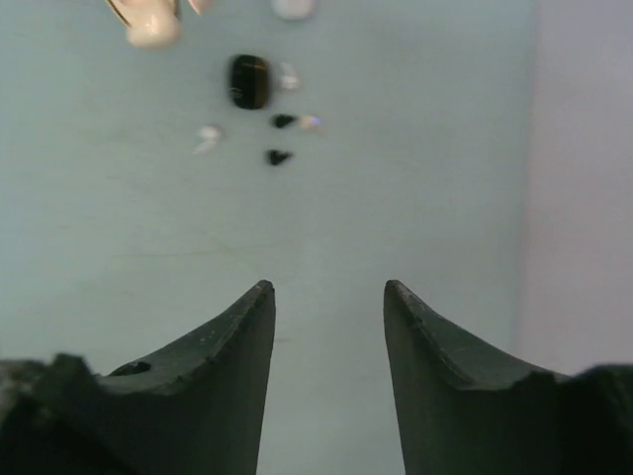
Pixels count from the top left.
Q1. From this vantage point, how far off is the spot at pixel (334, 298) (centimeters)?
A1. 52.7 centimeters

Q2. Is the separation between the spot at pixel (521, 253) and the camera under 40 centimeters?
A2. No

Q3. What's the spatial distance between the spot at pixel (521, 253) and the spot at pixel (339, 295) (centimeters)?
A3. 35.9 centimeters

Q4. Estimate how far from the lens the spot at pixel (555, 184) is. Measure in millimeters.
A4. 648 millimeters

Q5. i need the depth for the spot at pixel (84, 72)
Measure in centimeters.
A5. 37.7 centimeters

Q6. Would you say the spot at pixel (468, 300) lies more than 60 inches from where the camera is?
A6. No

